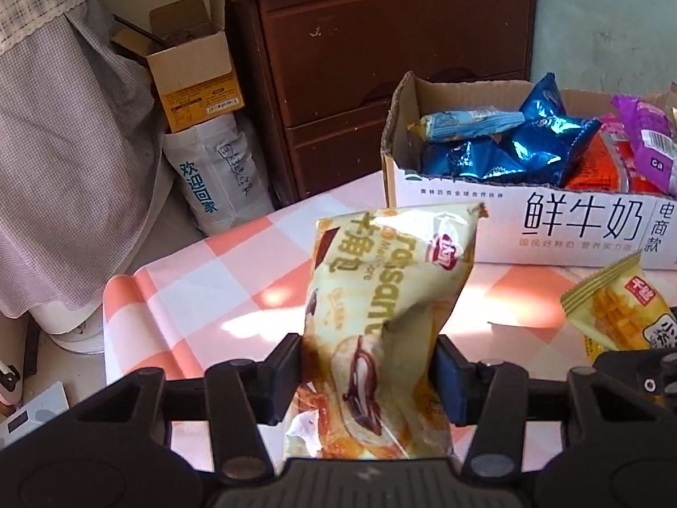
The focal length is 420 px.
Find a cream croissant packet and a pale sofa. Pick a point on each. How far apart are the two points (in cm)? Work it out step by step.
Cream croissant packet: at (390, 294), depth ≈ 13.2 cm
Pale sofa: at (629, 10), depth ≈ 43.1 cm
Gap in the image plane ≈ 48.4 cm
Depth gap = 43.1 − 13.2 = 29.9 cm
Total distance = √(gap in the image plane² + depth gap²) = √(48.4² + 29.9²) = 56.9 cm
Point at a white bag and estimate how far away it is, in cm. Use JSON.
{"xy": [220, 180], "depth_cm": 69.3}
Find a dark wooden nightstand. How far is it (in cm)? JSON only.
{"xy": [385, 33], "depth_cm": 51.8}
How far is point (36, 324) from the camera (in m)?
0.67
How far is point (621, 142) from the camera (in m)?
0.30
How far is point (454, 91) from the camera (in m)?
0.40
